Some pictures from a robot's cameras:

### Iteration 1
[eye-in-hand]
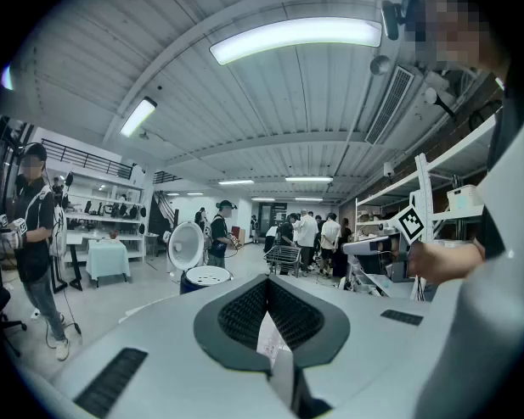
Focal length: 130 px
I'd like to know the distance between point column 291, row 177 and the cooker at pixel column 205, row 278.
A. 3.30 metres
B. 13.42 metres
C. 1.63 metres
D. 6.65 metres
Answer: A.
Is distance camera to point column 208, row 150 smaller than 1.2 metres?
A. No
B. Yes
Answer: A.
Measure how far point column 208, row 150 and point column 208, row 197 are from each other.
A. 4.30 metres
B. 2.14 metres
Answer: B.

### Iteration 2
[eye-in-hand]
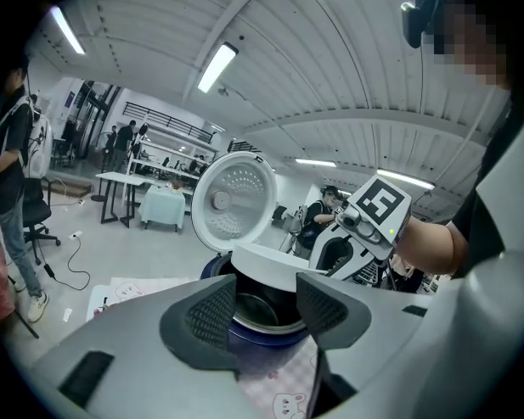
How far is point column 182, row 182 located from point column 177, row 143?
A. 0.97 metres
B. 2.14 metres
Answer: A.
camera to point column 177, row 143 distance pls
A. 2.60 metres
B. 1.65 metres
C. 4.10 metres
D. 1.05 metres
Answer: A.
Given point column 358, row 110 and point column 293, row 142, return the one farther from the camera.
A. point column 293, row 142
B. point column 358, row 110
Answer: A.
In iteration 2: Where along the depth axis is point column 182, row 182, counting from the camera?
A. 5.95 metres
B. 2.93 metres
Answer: B.
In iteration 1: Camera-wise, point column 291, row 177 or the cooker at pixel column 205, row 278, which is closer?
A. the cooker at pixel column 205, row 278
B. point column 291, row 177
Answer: A.
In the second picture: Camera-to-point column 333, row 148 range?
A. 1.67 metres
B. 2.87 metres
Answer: B.
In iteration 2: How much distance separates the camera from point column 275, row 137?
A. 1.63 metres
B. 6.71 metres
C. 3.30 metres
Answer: C.
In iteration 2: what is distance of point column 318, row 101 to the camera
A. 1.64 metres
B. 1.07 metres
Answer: A.
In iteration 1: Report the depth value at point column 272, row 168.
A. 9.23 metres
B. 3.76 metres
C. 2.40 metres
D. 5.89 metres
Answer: B.
